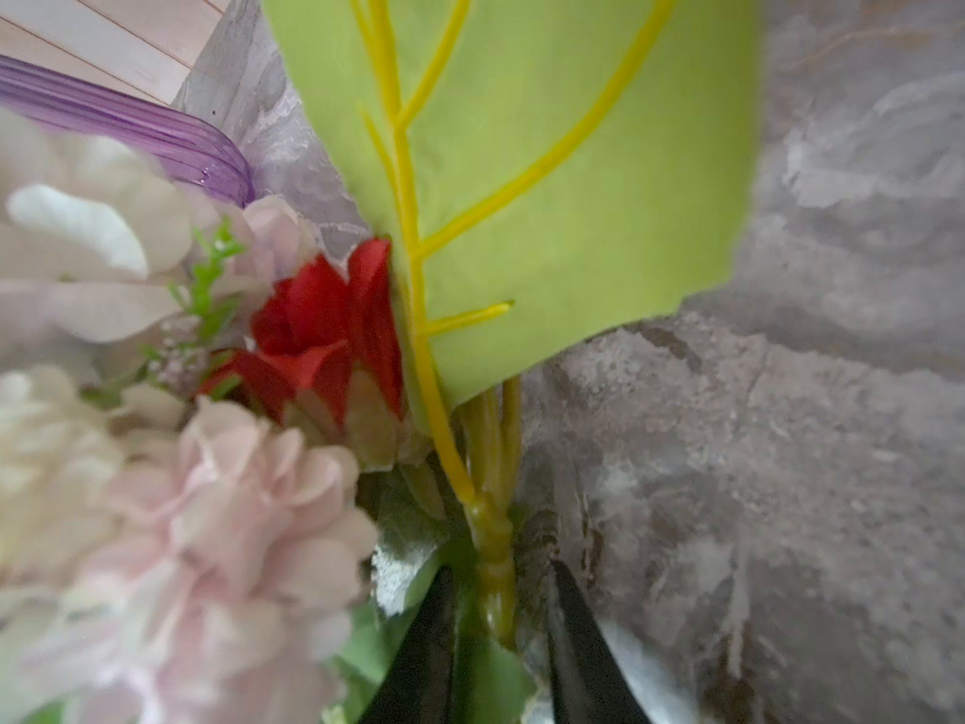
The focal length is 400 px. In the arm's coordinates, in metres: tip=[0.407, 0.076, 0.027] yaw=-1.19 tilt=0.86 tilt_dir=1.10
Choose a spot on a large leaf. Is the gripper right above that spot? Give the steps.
Large leaf: pixel (444, 88)
Spot straight below the gripper: (525, 590)
Offset right in the picture ≈ 0.017 m, after correcting for the viewing angle (in raw pixels, the point is left of the landing spot)
Offset up in the picture ≈ 0.081 m
Picture right, in the arm's axes = (cos(yaw), sin(yaw)) = (cos(-1.19), sin(-1.19)) = (0.372, -0.928)
Picture up, in the arm's axes = (-sin(yaw), cos(yaw)) = (0.928, 0.372)
Move = offset right · picture right + offset up · picture up = 0.017 · (0.372, -0.928) + 0.081 · (0.928, 0.372) = (0.081, 0.014) m
New position = tip + move = (0.407, 0.076) + (0.081, 0.014) = (0.488, 0.090) m
Distance to move = √(0.081² + 0.014²) = 0.082 m
Lined up (within 0.02 m)? 0.082 ≥ 0.02, so no
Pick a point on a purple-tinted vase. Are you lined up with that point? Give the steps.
Purple-tinted vase: pixel (66, 104)
Spot straight below the gripper: (525, 590)
Offset right in the picture ≈ -0.211 m
Offset up in the picture ≈ 0.173 m
Picture right, in the arm's axes = (cos(yaw), sin(yaw)) = (cos(-1.19), sin(-1.19)) = (0.372, -0.928)
Picture up, in the arm's axes = (-sin(yaw), cos(yaw)) = (0.928, 0.372)
Move = offset right · picture right + offset up · picture up = -0.211 · (0.372, -0.928) + 0.173 · (0.928, 0.372) = (0.082, 0.260) m
New position = tip + move = (0.407, 0.076) + (0.082, 0.260) = (0.489, 0.336) m
Distance to move = √(0.082² + 0.260²) = 0.273 m
Lined up (within 0.02 m)? 0.273 ≥ 0.02, so no
